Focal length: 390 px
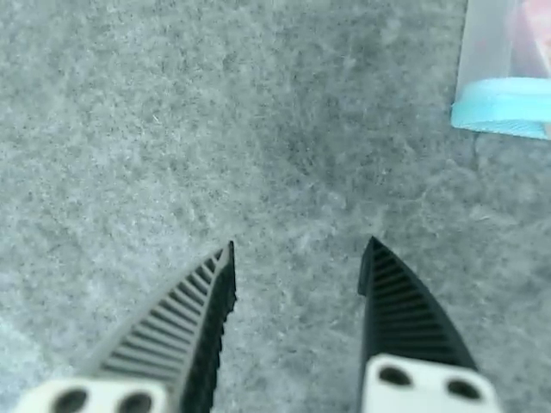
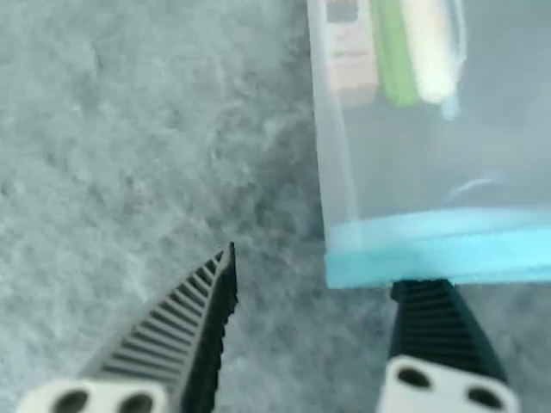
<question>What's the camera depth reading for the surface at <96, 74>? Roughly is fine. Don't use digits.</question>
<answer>Seven inches</answer>
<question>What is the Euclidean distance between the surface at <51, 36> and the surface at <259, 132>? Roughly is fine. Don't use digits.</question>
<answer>Five inches</answer>
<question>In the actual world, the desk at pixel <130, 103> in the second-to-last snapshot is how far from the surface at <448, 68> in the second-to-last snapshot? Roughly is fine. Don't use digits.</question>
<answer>Six inches</answer>
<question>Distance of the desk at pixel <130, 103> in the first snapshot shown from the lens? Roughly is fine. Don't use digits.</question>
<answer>Seven inches</answer>
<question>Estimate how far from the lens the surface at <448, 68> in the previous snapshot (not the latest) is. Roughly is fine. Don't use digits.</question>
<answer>Seven inches</answer>
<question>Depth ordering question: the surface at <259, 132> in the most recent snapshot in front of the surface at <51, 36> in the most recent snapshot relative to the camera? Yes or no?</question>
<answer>Yes</answer>
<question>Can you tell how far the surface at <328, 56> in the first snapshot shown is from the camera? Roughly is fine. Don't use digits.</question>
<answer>Seven inches</answer>
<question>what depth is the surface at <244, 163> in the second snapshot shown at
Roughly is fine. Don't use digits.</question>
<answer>Six inches</answer>
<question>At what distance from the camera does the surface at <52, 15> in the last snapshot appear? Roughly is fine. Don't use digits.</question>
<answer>Seven inches</answer>
